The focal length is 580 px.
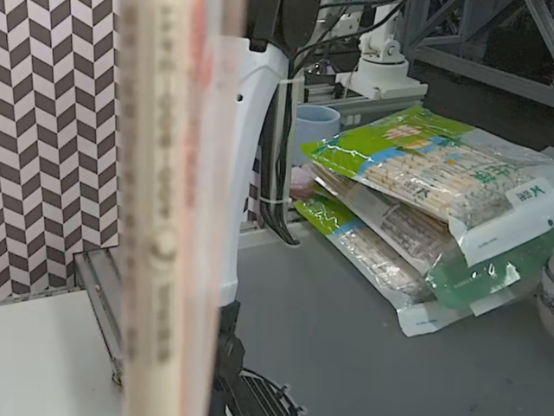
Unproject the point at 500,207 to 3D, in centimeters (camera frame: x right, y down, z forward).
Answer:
(21.6, -0.7, 68.6)

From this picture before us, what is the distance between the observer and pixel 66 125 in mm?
658

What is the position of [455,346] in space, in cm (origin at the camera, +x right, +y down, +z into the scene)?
(16.9, 12.8, 68.7)

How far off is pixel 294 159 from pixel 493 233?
0.285 m

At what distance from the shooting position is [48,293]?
0.678 metres

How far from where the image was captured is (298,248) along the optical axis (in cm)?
80.8

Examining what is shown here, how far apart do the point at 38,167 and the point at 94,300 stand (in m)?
0.164

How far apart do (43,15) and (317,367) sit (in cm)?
44.7

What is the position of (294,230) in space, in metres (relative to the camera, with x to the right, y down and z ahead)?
(0.015, 0.026, 0.841)

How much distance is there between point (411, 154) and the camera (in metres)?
0.763

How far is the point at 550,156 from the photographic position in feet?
2.583

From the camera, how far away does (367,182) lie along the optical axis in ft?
2.452

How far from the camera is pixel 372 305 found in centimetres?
72.4

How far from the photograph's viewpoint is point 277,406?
1.774 feet

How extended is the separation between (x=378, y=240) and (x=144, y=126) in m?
0.741

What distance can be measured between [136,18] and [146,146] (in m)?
0.010

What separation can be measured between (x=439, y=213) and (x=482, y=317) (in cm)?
12.6

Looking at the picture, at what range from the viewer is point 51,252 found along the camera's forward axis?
0.717m
